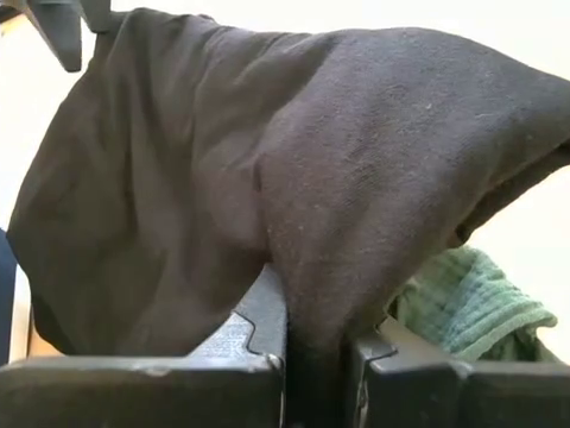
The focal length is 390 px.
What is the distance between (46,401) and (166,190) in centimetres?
14.5

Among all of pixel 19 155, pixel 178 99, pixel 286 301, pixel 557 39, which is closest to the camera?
pixel 286 301

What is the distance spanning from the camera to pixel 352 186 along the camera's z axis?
9.3 centimetres

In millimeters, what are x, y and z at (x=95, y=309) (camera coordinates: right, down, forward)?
(-99, 50, 192)

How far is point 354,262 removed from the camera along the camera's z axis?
8.5 centimetres

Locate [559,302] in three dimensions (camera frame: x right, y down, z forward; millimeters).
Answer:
(138, 45, 205)

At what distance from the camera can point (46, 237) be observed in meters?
0.197

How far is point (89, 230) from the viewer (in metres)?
0.192

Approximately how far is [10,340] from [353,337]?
26.8cm

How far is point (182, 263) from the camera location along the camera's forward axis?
162mm

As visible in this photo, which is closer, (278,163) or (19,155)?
(278,163)

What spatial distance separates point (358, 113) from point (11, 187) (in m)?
0.383

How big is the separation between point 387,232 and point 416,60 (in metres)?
0.049

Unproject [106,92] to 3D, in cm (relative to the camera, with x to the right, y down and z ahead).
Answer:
(-8.9, -6.1, 18.5)

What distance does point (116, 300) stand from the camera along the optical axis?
7.29 inches

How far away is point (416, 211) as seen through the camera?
0.085 metres

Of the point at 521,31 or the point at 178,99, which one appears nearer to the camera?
the point at 178,99

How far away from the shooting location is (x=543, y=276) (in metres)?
0.212

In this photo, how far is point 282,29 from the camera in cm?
36.2

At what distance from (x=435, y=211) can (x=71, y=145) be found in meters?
0.180

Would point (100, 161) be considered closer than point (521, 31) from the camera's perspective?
Yes

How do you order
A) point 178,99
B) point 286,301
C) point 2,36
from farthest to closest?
point 2,36 > point 178,99 > point 286,301

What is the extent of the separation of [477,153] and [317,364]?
0.056 meters
